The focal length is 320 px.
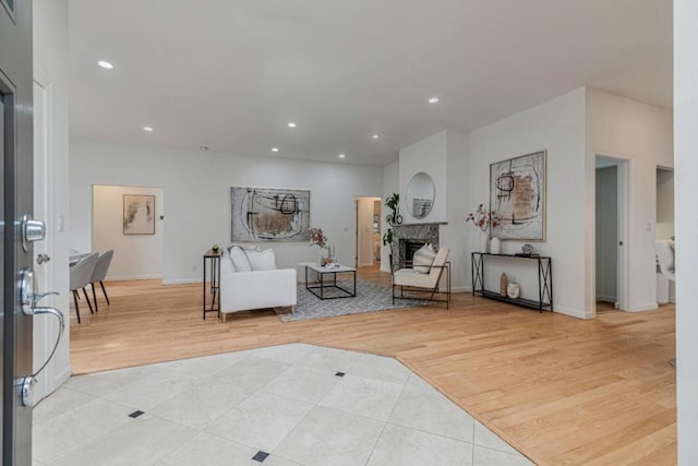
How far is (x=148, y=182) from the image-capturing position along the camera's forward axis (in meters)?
6.20

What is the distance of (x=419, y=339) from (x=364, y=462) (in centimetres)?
170

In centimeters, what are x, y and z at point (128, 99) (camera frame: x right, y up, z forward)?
(-280, 169, 404)

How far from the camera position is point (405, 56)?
3.05 metres

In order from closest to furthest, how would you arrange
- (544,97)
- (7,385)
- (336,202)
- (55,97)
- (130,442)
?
(7,385) → (130,442) → (55,97) → (544,97) → (336,202)

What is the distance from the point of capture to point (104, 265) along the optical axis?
4.31 metres

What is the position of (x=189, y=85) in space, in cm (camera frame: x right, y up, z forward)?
(-183, 168, 364)

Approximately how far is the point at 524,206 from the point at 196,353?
4.36 meters

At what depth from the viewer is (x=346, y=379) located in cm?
225

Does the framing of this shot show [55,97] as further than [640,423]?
Yes

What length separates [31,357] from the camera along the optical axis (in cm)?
69

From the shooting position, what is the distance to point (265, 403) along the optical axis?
1.95m

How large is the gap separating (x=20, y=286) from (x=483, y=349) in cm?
299

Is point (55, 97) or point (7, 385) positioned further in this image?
point (55, 97)

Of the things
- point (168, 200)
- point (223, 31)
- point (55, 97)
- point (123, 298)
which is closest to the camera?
point (55, 97)

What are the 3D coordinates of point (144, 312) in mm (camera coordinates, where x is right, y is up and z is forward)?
(-2631, -1024, 4098)

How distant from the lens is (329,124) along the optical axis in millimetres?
4977

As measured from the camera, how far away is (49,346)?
2.05m

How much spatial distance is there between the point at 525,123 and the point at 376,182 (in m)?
3.92

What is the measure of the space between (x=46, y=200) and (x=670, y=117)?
6.96 meters

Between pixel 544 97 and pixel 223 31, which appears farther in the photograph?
pixel 544 97

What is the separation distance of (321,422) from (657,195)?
230 inches

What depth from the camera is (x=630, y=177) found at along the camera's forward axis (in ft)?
13.4
